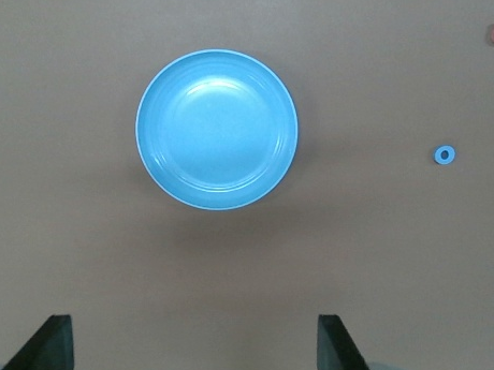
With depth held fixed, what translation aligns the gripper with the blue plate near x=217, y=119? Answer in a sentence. The planar move that aligns the end effector with the blue plate is 0.3 cm right and 8.9 cm up.
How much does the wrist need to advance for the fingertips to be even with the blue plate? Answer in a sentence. The remaining forward travel before the fingers are even with the blue plate is 36.5 cm.
